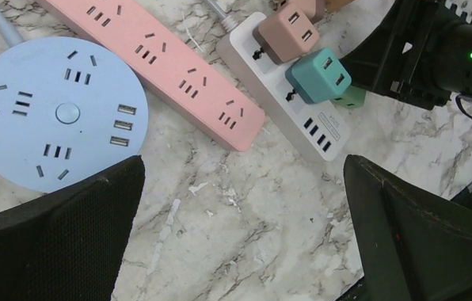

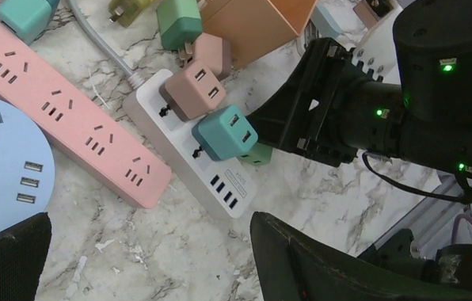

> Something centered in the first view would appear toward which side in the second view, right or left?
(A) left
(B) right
A
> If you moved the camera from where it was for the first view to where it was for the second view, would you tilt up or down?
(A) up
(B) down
A
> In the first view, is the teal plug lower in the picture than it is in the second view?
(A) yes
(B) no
B
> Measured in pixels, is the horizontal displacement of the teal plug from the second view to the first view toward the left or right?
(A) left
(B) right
B
